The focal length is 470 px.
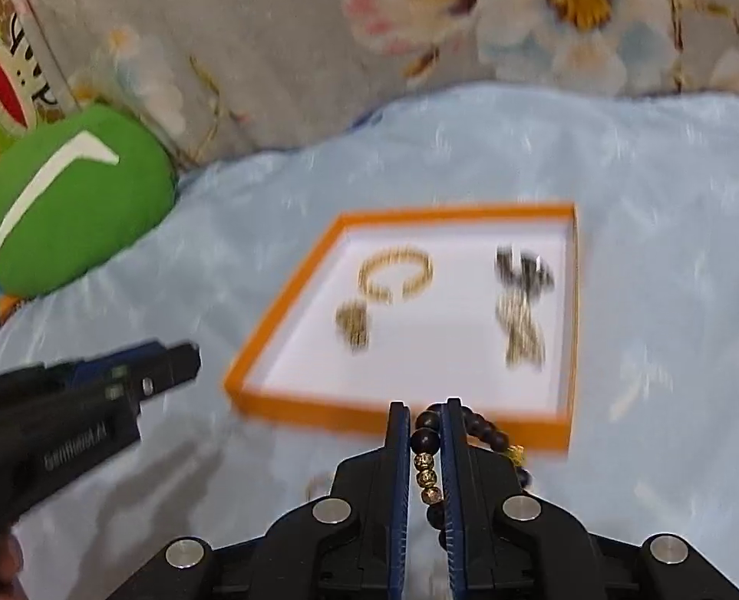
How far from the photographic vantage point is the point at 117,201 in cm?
60.3

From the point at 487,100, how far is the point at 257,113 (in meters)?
0.305

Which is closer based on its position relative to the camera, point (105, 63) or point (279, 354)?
point (279, 354)

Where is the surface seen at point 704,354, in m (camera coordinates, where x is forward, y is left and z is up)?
(0.232, -0.199, -0.033)

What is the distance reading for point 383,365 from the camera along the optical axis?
0.308 m

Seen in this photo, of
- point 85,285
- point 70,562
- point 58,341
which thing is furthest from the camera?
point 85,285

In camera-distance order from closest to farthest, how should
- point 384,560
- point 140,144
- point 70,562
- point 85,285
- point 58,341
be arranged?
1. point 384,560
2. point 70,562
3. point 58,341
4. point 85,285
5. point 140,144

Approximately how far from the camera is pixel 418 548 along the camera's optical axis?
0.202 meters

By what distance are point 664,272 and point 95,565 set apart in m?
0.435

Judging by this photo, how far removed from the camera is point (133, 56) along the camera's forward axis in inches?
21.69

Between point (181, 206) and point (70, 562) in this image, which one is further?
point (181, 206)

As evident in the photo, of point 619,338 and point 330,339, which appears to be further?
point 330,339

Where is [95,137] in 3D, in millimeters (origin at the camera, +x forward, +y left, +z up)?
(616, 429, 245)

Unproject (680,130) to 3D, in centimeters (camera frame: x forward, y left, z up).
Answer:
(37.6, -30.2, 17.1)

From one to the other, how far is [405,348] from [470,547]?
24.6 cm

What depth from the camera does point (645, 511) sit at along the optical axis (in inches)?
7.01

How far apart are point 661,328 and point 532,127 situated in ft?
0.867

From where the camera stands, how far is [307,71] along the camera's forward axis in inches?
21.30

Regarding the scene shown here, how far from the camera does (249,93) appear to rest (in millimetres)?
575

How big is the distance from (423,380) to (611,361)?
11.5 centimetres

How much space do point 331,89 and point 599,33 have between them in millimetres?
325

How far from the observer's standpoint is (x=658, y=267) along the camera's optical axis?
30.1 cm

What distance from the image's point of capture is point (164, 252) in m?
0.539
